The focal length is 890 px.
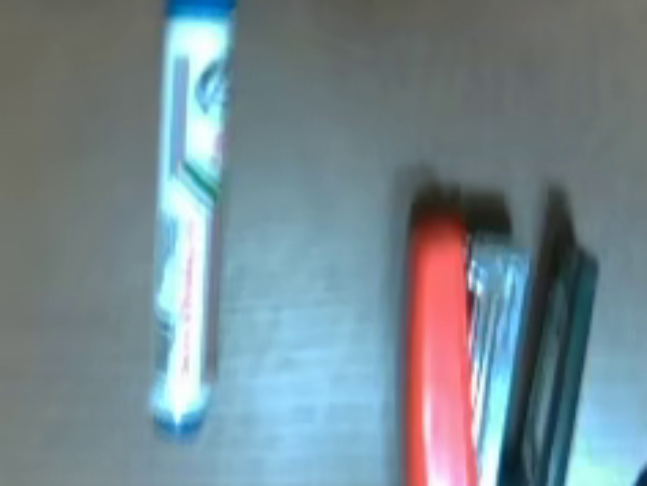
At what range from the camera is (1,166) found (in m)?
0.215

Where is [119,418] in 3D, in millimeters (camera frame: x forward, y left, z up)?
(233, 54, -46)

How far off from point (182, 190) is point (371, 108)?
0.160 ft

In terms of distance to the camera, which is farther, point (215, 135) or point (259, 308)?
point (259, 308)

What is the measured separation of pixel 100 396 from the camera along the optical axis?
232mm

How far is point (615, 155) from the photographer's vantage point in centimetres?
21.4

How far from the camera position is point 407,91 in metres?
0.210

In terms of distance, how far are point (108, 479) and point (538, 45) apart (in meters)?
0.155

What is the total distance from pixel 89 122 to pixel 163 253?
3.8 centimetres

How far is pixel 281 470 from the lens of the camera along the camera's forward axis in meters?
0.237

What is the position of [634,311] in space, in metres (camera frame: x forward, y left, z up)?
(0.224, -0.073, -0.016)

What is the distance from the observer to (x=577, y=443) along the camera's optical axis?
234 mm

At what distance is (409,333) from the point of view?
0.679 feet

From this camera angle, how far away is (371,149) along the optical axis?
0.214 meters

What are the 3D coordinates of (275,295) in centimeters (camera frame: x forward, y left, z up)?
(22.4, 1.3, -1.3)

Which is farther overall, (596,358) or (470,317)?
(596,358)

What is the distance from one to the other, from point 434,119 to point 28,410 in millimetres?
129

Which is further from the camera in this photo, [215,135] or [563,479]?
[563,479]

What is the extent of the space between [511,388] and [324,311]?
4.7 cm

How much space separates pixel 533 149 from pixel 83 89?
0.352 feet

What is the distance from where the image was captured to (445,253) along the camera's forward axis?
201 mm
